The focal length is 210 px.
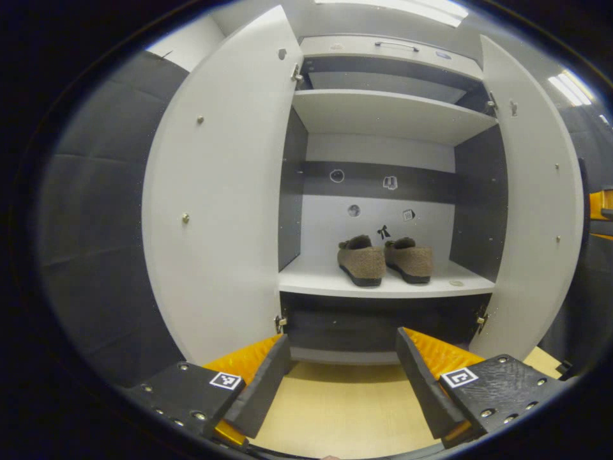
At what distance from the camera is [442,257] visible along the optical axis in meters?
0.333

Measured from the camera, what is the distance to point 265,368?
3.36 inches

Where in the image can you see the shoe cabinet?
(386, 108)

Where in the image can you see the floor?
(341,415)

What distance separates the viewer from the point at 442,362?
0.068 metres

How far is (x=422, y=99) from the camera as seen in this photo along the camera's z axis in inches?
6.41

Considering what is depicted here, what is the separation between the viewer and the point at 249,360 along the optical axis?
0.091 meters
